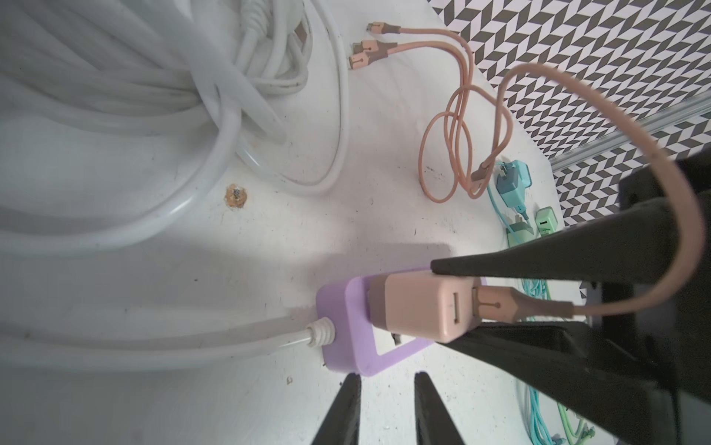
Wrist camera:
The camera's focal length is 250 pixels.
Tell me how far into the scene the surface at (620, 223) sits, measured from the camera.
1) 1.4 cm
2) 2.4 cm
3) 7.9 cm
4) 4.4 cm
3)
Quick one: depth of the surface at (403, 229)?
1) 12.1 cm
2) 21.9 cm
2)
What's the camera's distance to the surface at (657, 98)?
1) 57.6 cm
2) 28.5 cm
1)
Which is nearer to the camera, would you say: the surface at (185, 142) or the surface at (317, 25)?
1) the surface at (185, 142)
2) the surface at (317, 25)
1)
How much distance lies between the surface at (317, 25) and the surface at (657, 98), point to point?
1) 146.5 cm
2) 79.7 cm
2)
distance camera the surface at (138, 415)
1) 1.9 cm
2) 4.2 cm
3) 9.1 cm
3)
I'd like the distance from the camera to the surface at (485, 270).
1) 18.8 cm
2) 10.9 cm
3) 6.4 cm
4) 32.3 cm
2)
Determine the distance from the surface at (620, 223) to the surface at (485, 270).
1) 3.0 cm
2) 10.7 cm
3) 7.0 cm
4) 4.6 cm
4)
